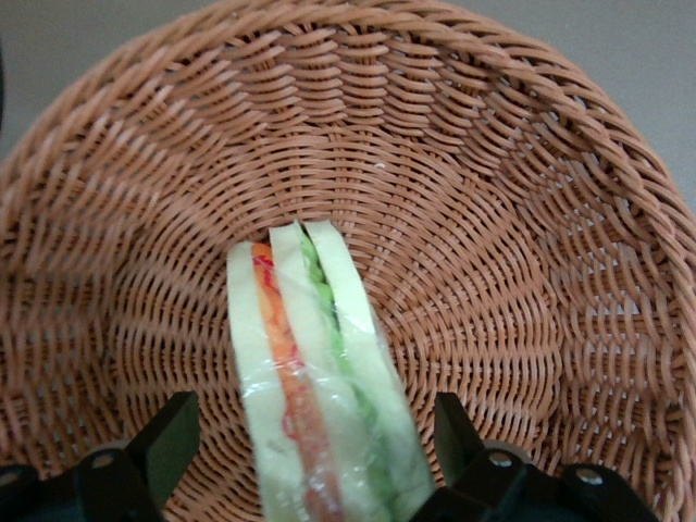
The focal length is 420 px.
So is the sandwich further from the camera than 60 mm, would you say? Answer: yes
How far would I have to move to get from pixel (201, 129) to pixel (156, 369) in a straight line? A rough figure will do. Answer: 112 mm
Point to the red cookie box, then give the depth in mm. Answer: I can't tell, because I don't see any red cookie box.
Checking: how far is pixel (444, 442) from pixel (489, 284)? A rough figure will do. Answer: 87 mm
